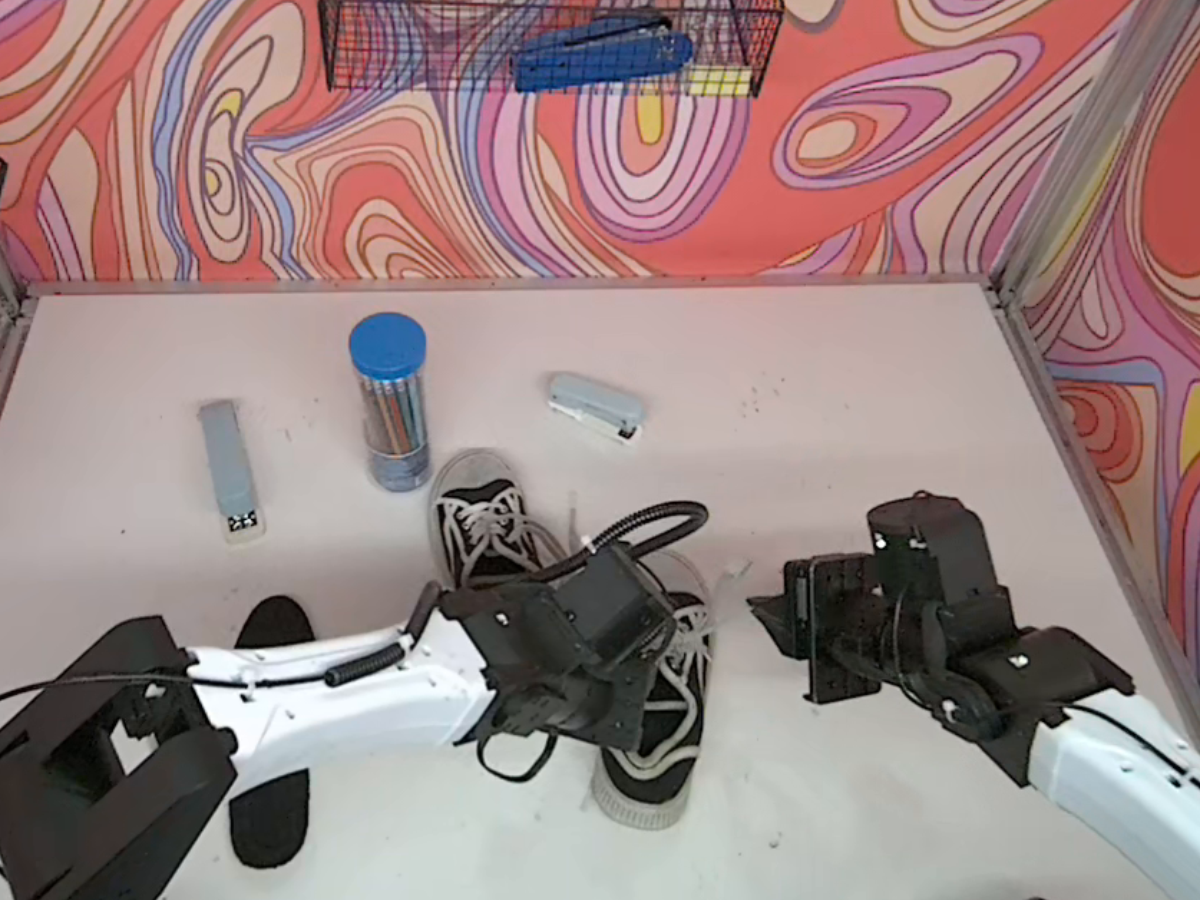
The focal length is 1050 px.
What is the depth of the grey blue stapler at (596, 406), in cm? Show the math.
Real size ≈ 11.4 cm
Endpoints: (547, 381), (646, 431)
Apparent size = √((646 − 547)² + (431 − 381)²) = 111 px
Depth = focal length × real size ÷ apparent size = 1050 × 11.4 ÷ 111 = 107.8 cm
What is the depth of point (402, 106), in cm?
109.3
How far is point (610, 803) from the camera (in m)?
0.822
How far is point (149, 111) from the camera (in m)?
1.092
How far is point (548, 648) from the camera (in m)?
0.658
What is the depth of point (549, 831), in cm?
84.7
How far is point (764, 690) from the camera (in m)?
0.907
